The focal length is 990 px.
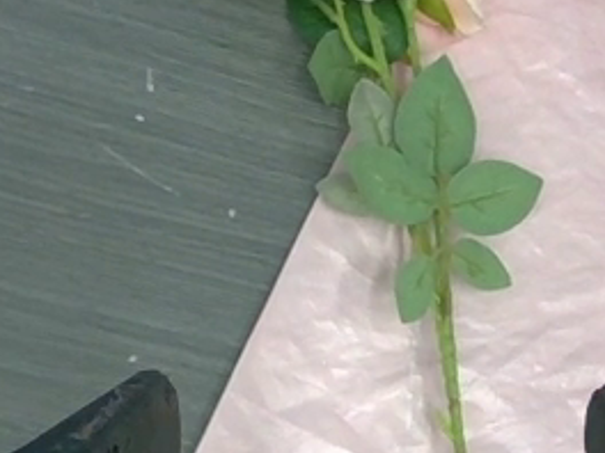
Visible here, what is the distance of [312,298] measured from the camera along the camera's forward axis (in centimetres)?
41.4

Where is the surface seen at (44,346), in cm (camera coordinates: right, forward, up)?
(-10.0, 39.6, -4.8)

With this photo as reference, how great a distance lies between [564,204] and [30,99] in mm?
235

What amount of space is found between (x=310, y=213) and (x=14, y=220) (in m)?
0.119

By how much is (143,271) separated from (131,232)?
0.017 m

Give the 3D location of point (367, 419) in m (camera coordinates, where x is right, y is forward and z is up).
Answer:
(0.028, 0.404, -0.080)

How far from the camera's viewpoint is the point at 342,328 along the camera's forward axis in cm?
41.3

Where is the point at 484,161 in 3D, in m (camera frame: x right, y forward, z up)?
(0.077, 0.410, 0.027)

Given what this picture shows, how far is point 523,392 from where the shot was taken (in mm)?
417

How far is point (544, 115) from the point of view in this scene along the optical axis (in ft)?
1.486

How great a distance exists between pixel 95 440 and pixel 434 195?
302 mm

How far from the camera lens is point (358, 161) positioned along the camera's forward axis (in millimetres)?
401

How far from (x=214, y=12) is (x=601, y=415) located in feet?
1.118

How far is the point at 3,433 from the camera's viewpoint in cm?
38.6

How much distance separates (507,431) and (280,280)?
115 mm

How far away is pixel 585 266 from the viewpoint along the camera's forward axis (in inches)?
17.20

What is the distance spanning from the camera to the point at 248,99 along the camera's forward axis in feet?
1.425

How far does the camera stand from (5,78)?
0.422 metres
